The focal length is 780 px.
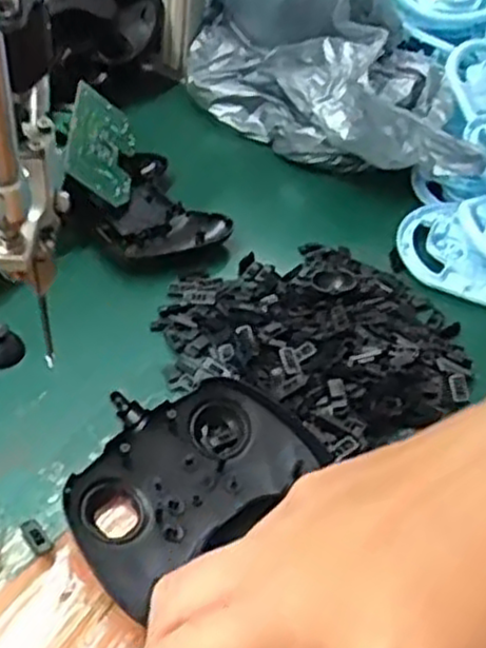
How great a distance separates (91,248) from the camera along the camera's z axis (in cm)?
49.9

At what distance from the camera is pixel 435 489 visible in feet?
0.586

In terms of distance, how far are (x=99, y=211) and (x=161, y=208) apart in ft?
0.149

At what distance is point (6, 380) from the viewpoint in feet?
1.420

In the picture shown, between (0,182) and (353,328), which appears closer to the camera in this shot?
(0,182)

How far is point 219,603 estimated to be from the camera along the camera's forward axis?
18.4 centimetres

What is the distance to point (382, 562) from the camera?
168 mm

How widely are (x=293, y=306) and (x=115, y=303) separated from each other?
11.0 centimetres

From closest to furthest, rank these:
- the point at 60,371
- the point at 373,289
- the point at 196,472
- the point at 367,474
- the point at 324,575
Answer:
the point at 324,575
the point at 367,474
the point at 196,472
the point at 60,371
the point at 373,289

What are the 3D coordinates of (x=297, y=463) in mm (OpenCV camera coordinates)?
(27, 68, 389)

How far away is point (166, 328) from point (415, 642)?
1.098ft

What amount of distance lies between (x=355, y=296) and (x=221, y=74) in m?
0.282

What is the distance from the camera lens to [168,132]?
2.267ft

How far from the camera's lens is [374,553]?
17.0 cm

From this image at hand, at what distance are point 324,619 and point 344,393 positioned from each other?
10.28 inches

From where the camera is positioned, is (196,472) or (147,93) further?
(147,93)

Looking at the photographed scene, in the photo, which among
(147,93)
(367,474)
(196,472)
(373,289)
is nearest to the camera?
(367,474)

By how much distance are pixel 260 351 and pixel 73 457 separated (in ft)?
0.396

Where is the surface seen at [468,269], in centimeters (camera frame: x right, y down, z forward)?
(15.3, -3.7, 53.4)

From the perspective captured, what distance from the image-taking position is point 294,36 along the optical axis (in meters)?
0.657

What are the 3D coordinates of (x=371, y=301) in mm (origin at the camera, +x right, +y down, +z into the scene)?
(81, -14, 496)

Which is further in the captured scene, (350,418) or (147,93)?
(147,93)

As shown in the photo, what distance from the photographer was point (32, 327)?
1.497ft
